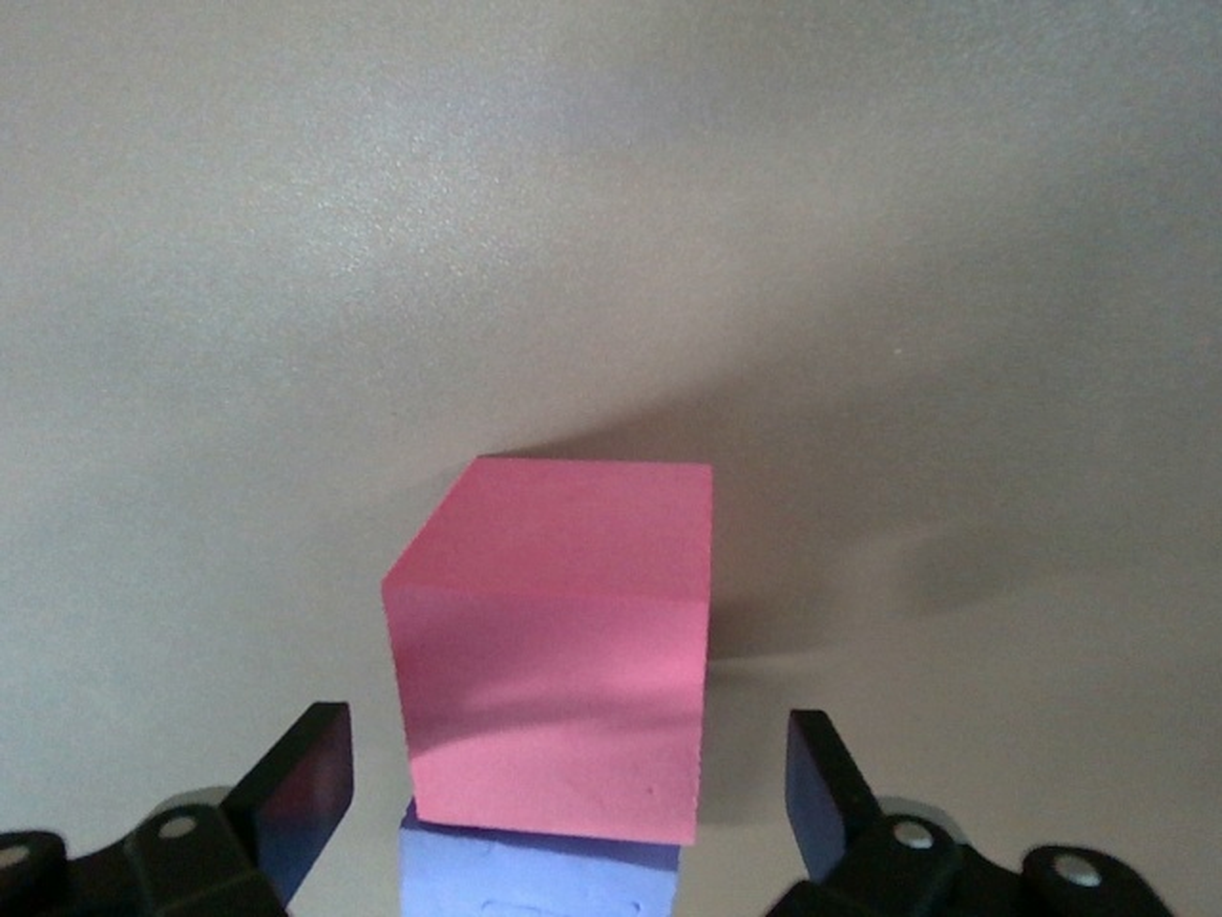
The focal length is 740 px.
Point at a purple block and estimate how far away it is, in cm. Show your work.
Pixel: (545, 877)
Edge pixels: (400, 861), (678, 861)
Apparent size = 678 - 400 = 278 px
Physical size: about 6.2 cm
Distance from the camera = focal length * physical size / apparent size = 740 * 6.2 / 278 = 16.5 cm
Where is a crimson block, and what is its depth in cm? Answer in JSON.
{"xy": [556, 652], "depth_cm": 13.4}
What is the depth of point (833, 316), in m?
0.162
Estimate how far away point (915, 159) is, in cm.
14.7
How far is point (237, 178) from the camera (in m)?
0.164
